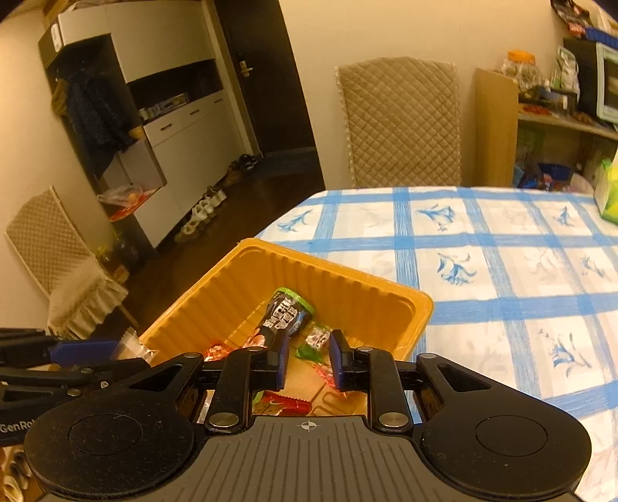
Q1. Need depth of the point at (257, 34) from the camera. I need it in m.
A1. 2.10

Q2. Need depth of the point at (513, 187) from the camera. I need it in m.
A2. 0.76

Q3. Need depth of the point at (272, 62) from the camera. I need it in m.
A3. 2.27

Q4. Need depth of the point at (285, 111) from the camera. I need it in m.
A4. 2.60

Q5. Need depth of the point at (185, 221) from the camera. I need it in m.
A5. 2.12

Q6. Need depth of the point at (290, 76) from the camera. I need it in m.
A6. 2.33

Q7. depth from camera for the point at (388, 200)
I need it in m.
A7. 0.43

